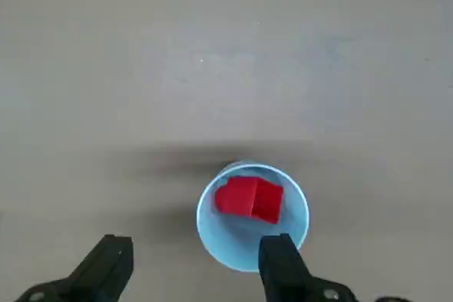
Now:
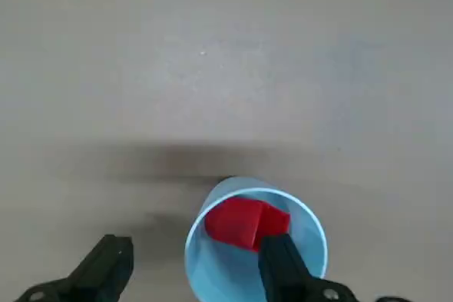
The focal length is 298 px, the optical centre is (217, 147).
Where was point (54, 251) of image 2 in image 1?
[96, 234]
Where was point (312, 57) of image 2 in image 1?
[293, 54]
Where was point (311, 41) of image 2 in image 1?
[291, 41]
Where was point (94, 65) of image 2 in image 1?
[114, 80]
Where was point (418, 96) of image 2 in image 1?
[391, 77]
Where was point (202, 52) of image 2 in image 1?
[200, 60]
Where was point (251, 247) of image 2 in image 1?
[250, 214]
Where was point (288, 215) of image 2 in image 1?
[281, 188]
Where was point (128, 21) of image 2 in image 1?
[138, 41]
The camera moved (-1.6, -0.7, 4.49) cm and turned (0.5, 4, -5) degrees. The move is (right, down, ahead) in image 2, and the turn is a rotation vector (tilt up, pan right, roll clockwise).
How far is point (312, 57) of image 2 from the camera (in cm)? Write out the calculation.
Match in image 1: (293, 54)
Lens distortion: small
With the camera's turn undone = (293, 54) rotated by (-0.5, -4, 5) degrees = (279, 64)
Parallax in x = 279 - 312 = -33 px
Pixels from centre = 279 - 217 = 62 px
Depth = (focal length * move right - pixels from centre * move ahead) / parallax = (298 * (-1.6) - 62 * 4.49) / (-33) = (-476.8 - 278.38) / (-33) = -755.18 / (-33) = 22.9 cm
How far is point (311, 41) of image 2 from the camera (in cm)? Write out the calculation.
Match in image 1: (291, 41)
Lens distortion: small
With the camera's turn undone = (291, 41) rotated by (-0.5, -4, 5) degrees = (278, 51)
Parallax in x = 278 - 311 = -33 px
Pixels from centre = 278 - 217 = 61 px
Depth = (focal length * move right - pixels from centre * move ahead) / parallax = (298 * (-1.6) - 61 * 4.49) / (-33) = (-476.8 - 273.89) / (-33) = -750.69 / (-33) = 22.7 cm
